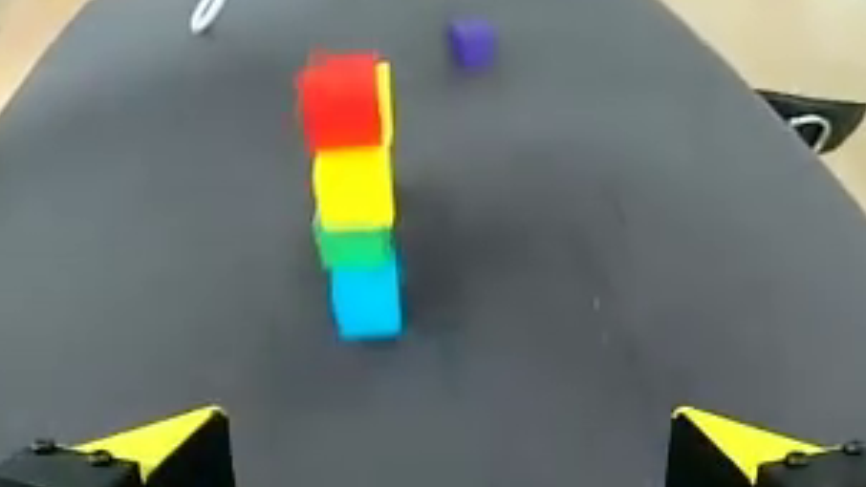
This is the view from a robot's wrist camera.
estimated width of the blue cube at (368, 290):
1.3 inches.
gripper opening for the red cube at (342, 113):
1.2 inches.
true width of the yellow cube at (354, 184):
1.3 inches.
